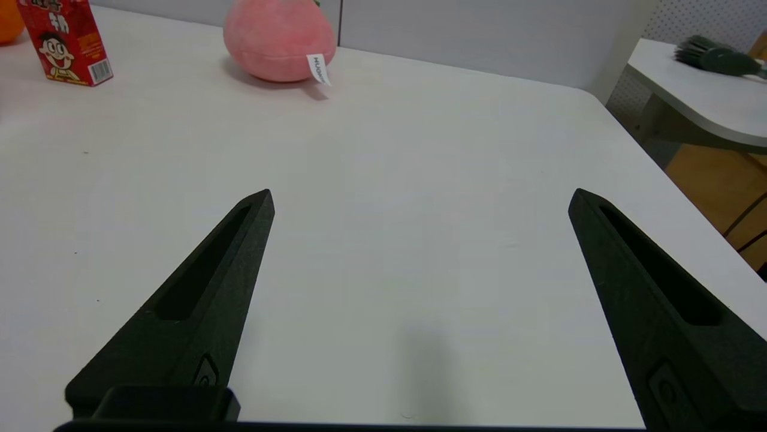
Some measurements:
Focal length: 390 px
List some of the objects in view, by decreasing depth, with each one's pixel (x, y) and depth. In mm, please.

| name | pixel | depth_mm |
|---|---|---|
| dark green brush | [698, 51] | 952 |
| pink plush toy | [272, 40] | 396 |
| red drink carton | [65, 35] | 355 |

